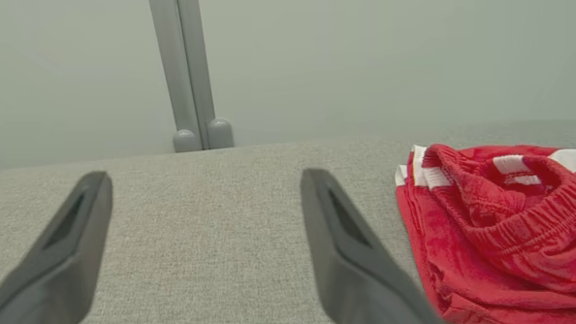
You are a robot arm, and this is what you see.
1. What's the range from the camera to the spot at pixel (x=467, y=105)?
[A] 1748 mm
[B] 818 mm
[B]
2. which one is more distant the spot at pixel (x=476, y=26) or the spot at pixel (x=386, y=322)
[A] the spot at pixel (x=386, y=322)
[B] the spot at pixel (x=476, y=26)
[B]
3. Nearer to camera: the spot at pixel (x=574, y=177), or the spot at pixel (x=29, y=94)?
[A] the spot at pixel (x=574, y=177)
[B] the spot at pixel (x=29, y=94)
[A]
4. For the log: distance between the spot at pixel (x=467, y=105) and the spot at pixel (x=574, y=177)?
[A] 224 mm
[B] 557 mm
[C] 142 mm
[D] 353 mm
[B]
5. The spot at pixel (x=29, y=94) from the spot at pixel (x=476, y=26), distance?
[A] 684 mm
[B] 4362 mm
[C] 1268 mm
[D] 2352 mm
[A]
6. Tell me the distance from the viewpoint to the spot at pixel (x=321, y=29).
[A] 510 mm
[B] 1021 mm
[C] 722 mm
[C]
